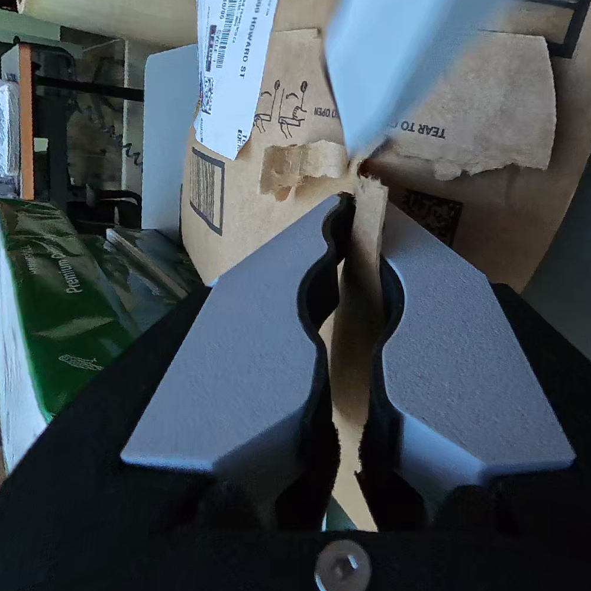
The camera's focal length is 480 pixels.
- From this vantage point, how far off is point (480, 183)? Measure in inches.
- 5.8 in.
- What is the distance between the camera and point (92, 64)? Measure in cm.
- 380.9 cm.
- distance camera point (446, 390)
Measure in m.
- 0.074 m.
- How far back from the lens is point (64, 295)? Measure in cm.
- 34.9 cm.
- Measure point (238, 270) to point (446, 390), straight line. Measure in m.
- 0.050 m.
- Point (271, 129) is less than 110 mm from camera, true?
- No.
